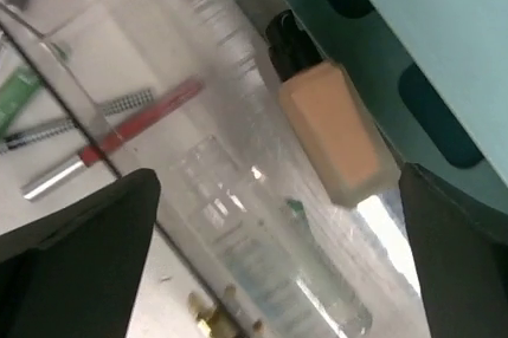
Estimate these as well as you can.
<question>False or true: from the camera, it is false that the beige block at column 328, row 131 is right of the grey pencil at column 32, row 134?</question>
<answer>false</answer>
<question>If the grey pencil at column 32, row 134 were exchanged with the beige block at column 328, row 131, would the grey pencil at column 32, row 134 have to travel rightward in the camera's view?</question>
<answer>yes</answer>
<question>Suppose a robot drags the red pencil at column 137, row 127 a little to the right. Relative to the image, is that away from the centre or toward the centre?</question>
<answer>toward the centre</answer>
